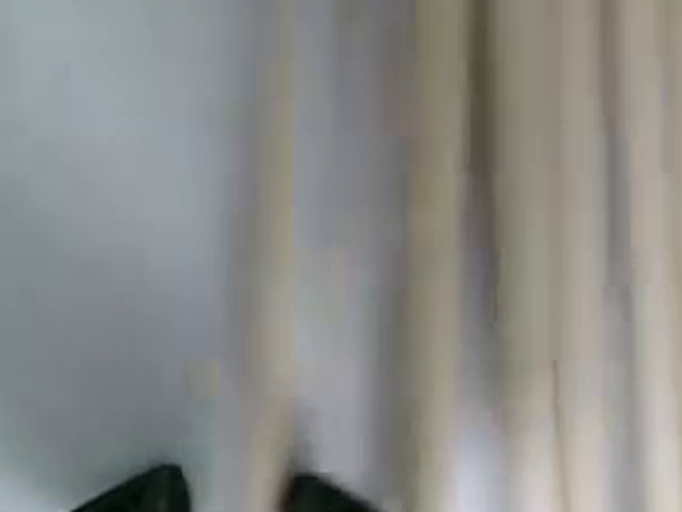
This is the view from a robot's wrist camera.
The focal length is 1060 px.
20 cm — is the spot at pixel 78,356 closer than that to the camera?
yes

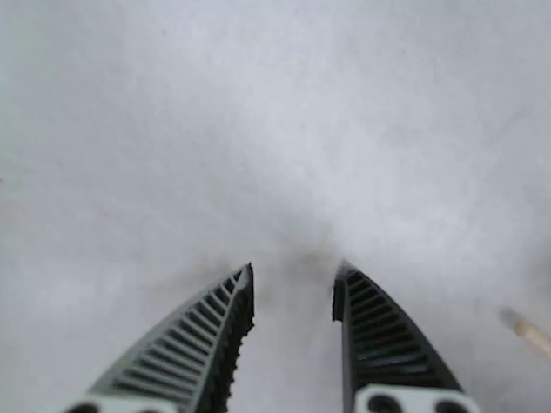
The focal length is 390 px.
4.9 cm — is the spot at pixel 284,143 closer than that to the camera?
no

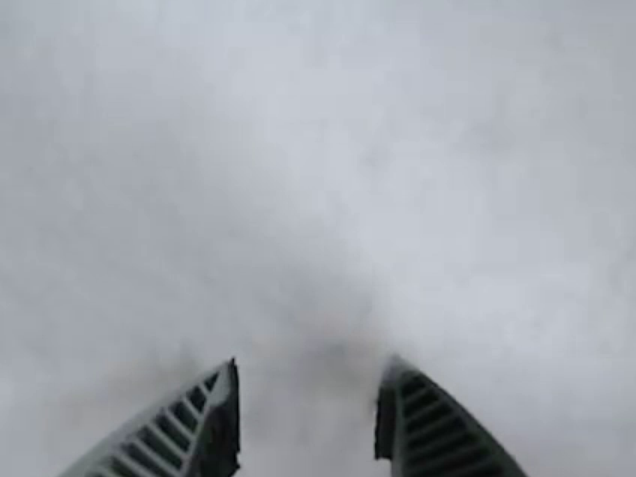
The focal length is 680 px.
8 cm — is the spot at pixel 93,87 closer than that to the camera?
no

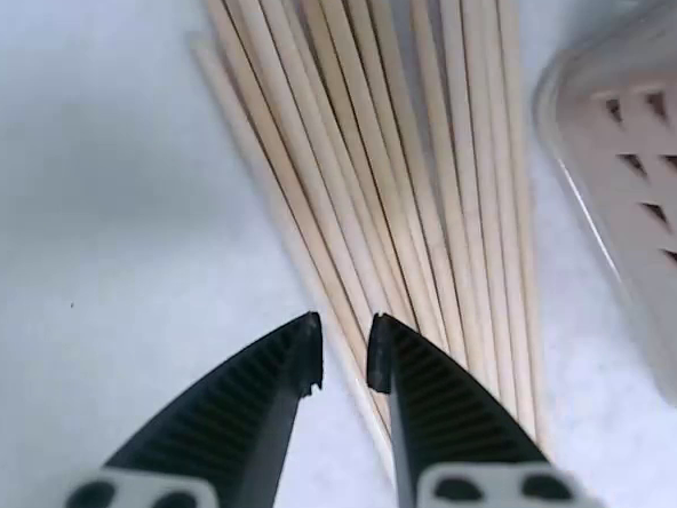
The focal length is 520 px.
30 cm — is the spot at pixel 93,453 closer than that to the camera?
yes

